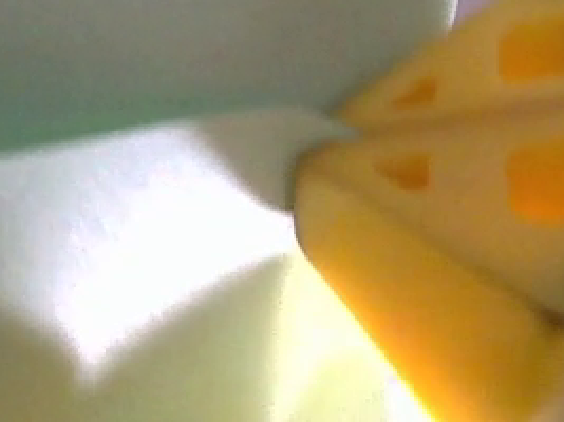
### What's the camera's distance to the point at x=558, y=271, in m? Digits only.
0.066

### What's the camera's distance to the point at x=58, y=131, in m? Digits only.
0.069

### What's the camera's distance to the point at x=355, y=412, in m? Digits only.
0.127

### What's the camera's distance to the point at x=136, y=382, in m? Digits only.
0.087

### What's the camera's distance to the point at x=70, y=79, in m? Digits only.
0.068

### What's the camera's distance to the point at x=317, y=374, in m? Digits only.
0.114

